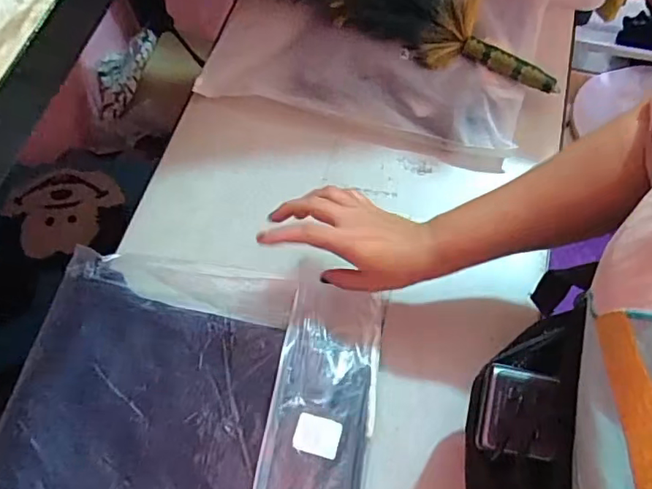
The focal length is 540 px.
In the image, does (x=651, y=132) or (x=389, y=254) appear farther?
(x=389, y=254)

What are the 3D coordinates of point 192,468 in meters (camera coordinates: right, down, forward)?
(-0.111, 0.191, 0.470)

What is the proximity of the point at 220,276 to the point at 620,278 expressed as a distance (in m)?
0.408

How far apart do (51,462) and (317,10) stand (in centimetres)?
54.3

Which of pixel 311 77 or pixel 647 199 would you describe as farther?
pixel 311 77

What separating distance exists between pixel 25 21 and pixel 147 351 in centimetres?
31.0

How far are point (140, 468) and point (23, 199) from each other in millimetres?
612

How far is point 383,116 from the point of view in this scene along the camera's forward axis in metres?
0.630

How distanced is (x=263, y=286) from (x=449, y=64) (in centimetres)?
34.1

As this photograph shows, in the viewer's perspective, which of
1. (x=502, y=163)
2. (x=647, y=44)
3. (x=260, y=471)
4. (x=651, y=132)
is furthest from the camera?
(x=647, y=44)

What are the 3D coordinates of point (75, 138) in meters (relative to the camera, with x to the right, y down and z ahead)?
(-0.503, -0.214, 1.160)

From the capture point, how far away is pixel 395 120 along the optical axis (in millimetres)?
626

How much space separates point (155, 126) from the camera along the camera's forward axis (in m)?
1.190

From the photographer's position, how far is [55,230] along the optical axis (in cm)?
90.2

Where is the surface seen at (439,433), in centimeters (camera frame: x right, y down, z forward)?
(10.8, 17.7, 49.7)

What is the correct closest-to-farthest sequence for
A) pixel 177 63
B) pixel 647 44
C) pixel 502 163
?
pixel 502 163
pixel 177 63
pixel 647 44

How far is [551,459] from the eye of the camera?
1.019 ft

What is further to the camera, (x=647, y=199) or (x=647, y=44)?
(x=647, y=44)

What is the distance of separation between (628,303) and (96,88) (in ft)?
3.805

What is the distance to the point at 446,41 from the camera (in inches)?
24.78

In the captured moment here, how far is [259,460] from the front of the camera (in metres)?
0.456

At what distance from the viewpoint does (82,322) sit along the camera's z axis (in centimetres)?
53.4

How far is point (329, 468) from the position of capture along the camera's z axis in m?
0.454
